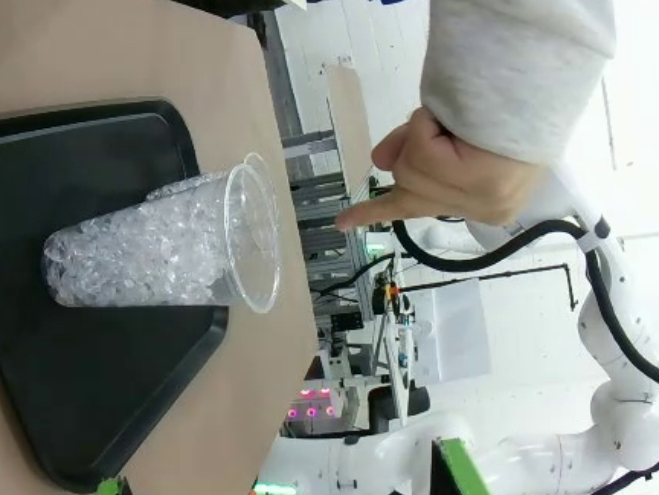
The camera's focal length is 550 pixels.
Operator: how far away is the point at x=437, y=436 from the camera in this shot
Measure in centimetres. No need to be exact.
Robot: 88
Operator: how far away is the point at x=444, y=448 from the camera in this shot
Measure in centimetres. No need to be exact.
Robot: 13
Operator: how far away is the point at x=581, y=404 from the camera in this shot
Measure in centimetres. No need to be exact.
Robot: 384
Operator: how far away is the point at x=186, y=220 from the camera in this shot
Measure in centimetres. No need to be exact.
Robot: 31
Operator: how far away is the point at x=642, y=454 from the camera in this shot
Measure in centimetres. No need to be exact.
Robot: 73
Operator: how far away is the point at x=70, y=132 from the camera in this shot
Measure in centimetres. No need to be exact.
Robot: 39
